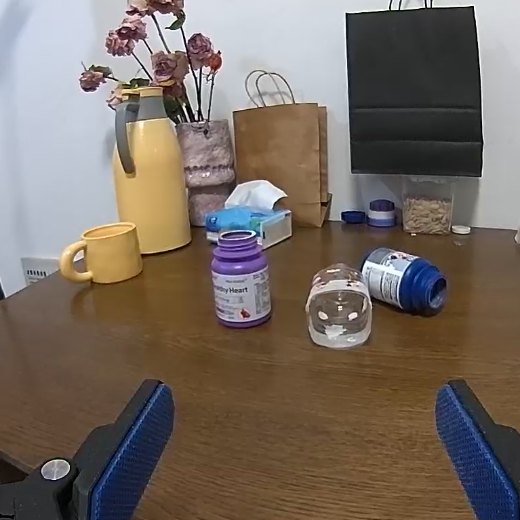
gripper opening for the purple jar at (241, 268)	2.3 inches.
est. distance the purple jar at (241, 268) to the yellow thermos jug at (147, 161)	14.7 inches.
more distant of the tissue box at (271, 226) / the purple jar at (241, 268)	The tissue box.
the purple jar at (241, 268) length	4.1 inches.
